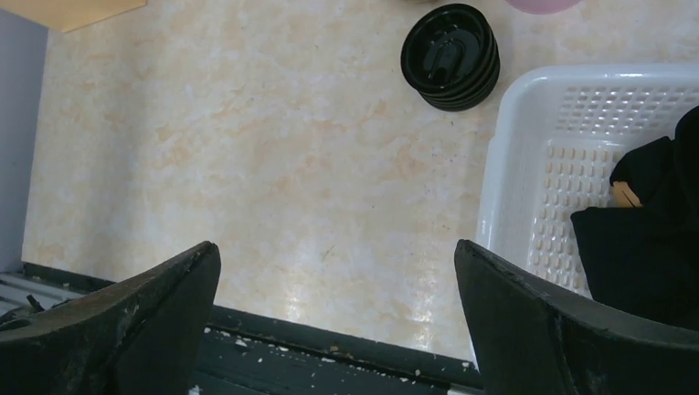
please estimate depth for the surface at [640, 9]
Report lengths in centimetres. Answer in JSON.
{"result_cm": 38.5}
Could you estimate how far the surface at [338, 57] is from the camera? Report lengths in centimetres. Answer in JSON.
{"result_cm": 50.5}
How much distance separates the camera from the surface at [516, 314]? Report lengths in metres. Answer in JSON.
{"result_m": 0.097}
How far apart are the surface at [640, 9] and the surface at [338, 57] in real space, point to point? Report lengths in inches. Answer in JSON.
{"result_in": 12.8}
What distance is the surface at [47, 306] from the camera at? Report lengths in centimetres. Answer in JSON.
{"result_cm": 68.4}
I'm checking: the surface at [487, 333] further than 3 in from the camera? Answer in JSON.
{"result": true}
